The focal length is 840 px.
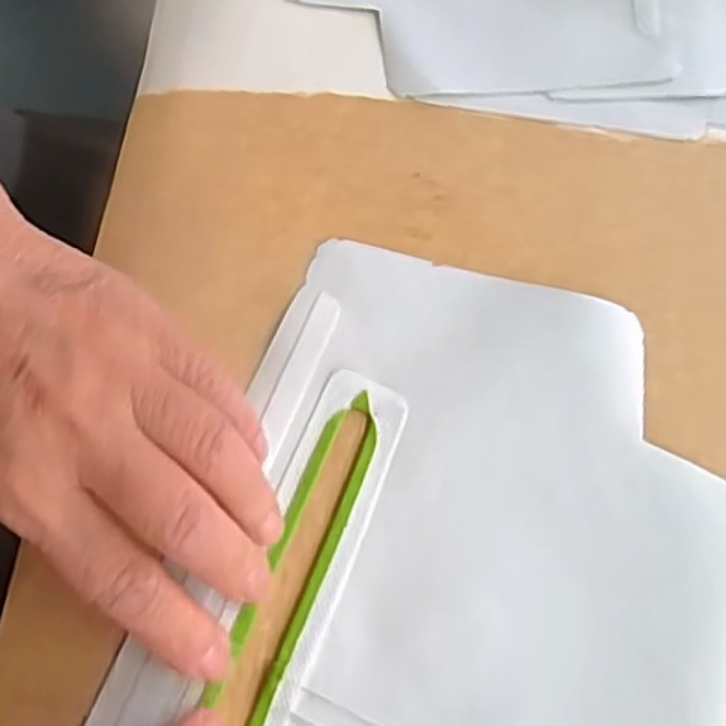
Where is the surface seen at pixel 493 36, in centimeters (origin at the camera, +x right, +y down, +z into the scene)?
(5.6, -14.0, 34.4)

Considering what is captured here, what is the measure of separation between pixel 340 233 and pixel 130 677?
0.16 metres

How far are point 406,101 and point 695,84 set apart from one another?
0.12 meters

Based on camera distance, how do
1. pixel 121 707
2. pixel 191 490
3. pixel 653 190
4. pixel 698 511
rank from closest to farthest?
pixel 191 490 → pixel 121 707 → pixel 698 511 → pixel 653 190

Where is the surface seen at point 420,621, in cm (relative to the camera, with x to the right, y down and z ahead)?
(1.6, 7.5, 29.0)

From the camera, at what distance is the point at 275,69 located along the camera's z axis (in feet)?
1.11

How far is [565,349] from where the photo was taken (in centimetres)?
31.3

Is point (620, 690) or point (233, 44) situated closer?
point (620, 690)

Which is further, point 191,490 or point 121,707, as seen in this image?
point 121,707

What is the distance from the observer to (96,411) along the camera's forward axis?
24.0cm

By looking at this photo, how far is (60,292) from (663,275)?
21.7cm

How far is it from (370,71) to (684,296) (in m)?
0.15

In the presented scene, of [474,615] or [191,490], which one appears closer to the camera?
[191,490]

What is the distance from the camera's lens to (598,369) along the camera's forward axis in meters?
0.31

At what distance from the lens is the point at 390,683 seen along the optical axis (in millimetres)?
286

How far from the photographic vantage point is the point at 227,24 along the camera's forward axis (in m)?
0.34

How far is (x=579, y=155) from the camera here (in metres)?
0.34

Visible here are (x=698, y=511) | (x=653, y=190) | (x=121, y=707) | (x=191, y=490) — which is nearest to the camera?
(x=191, y=490)

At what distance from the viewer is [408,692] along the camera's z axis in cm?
28.6

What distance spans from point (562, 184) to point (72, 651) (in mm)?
237

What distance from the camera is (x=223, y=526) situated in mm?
261

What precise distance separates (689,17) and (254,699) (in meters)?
0.31

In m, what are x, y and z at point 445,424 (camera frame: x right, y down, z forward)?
(0.027, 0.018, 0.305)
